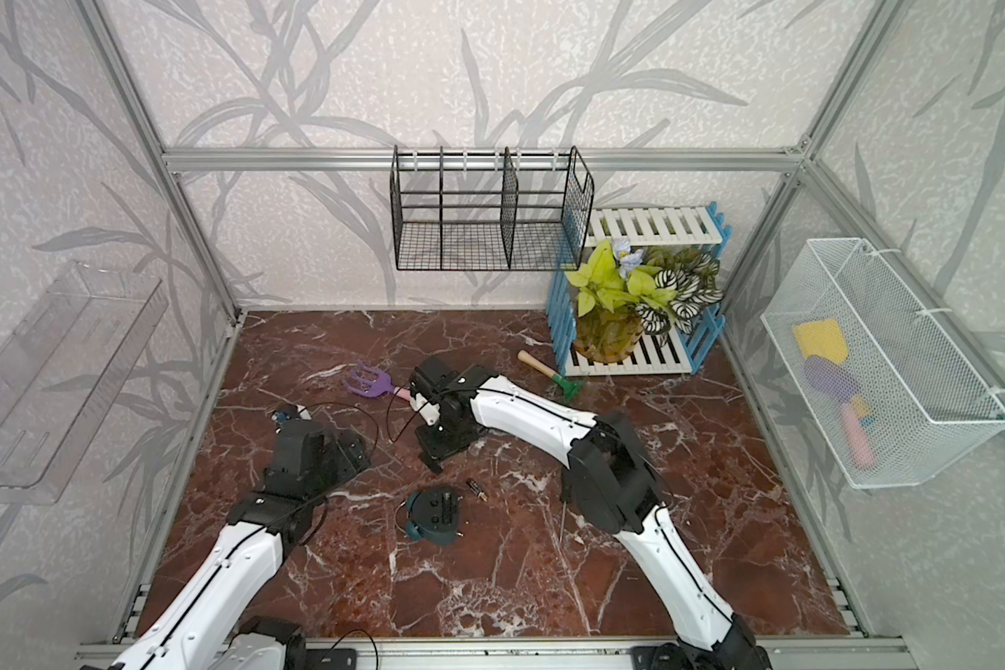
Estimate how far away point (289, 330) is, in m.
1.20
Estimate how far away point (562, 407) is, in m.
0.66
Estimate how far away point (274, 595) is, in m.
0.83
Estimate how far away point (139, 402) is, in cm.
93.4
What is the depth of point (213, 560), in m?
0.52
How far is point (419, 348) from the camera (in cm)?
116.1
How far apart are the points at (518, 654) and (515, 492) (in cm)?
25.8
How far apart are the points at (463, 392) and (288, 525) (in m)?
0.29
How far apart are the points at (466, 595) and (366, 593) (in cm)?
16.0
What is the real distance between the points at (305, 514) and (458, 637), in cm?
34.5
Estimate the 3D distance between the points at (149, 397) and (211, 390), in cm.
18.4
